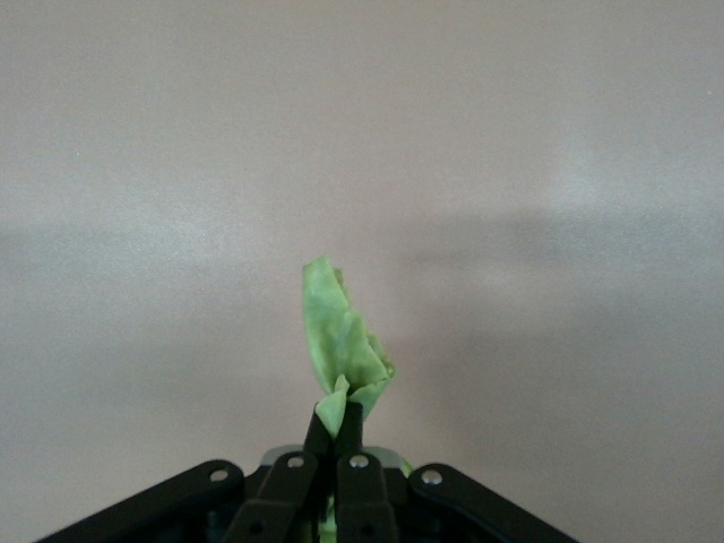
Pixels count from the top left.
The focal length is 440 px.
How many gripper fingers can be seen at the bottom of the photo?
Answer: There are two gripper fingers.
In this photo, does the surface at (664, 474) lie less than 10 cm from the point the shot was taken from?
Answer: no
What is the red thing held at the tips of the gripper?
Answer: It's pale green, not red, and looks like a crinkled leaf or cloth.
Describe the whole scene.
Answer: A black gripper at the bottom of the view pinches a crinkled, pale green piece of something leafy or cloth-like. Behind it is a plain, greyish surface with soft, blurry reflections. Nothing else is lying on the surface.
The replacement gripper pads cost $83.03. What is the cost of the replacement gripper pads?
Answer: The replacement gripper pads cost $83.03.
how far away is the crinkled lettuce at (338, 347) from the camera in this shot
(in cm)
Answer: 15.7
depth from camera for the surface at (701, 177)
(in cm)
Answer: 27.4
